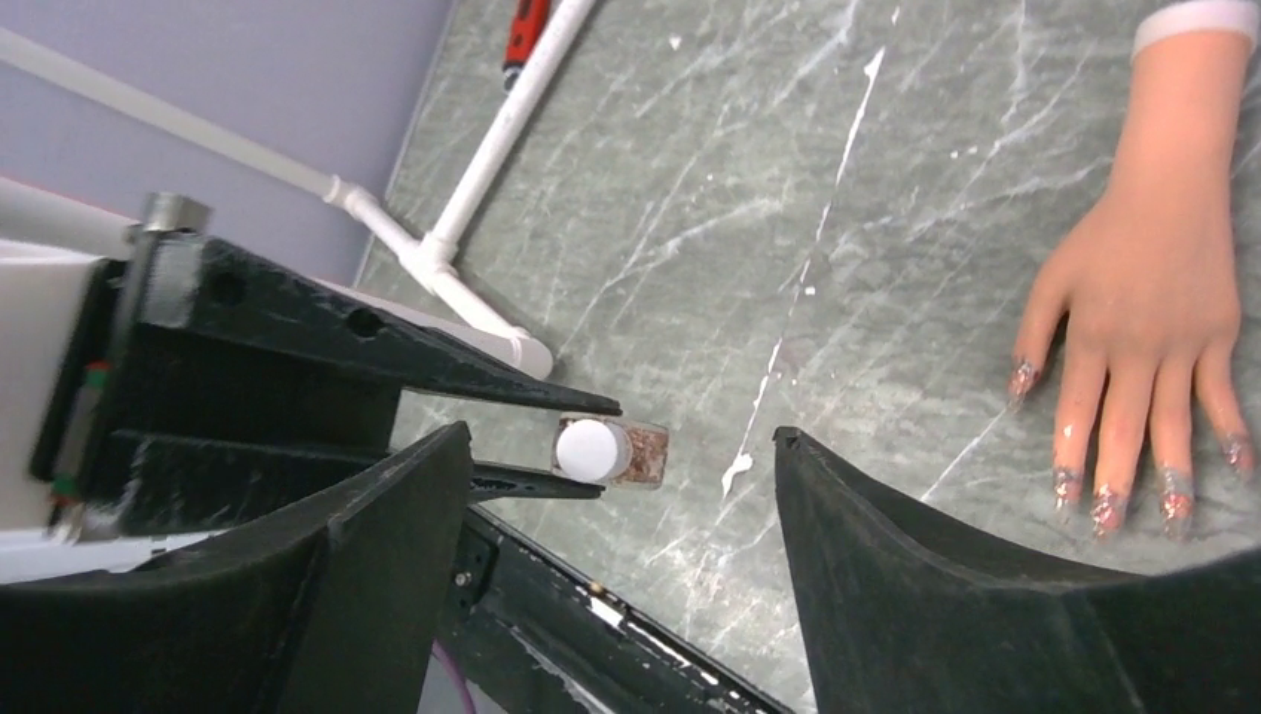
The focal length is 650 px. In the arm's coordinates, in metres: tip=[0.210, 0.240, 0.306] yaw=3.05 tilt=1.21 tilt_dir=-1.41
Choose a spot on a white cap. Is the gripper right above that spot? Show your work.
White cap: pixel (592, 446)
Spot straight below the gripper: (910, 491)
Offset right in the picture: about -0.016 m
Offset up in the picture: about 0.000 m
Picture right, in the arm's axes = (cos(yaw), sin(yaw)) = (cos(3.05), sin(3.05)) = (-0.996, 0.091)
Picture up, in the arm's axes = (-sin(yaw), cos(yaw)) = (-0.091, -0.996)
Move = offset right * picture right + offset up * picture up = -0.016 * (-0.996, 0.091) + 0.000 * (-0.091, -0.996) = (0.016, -0.001) m
New position = tip + move = (0.210, 0.240) + (0.016, -0.001) = (0.226, 0.239) m
Length of the move = sqrt(0.016^2 + (-0.001)^2) = 0.016 m
Lined up (within 0.02 m)? 0.016 < 0.02, so yes
